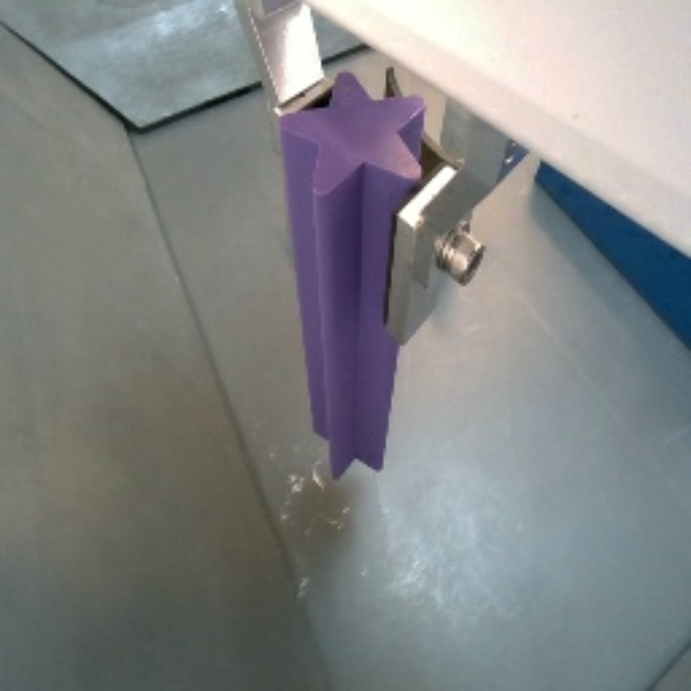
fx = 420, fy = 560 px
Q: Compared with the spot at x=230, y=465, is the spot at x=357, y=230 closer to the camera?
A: yes
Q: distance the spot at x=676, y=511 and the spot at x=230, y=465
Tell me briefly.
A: Close to 11.6 inches.
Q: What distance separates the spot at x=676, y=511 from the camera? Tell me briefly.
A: Its depth is about 10.9 inches.
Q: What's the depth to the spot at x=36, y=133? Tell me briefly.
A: 13.4 inches.
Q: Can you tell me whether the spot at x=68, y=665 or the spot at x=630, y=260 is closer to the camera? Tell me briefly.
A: The spot at x=68, y=665 is in front.
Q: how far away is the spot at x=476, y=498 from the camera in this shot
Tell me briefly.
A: About 11.1 inches from the camera.
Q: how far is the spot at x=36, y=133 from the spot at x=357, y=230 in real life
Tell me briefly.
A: ~13.6 inches
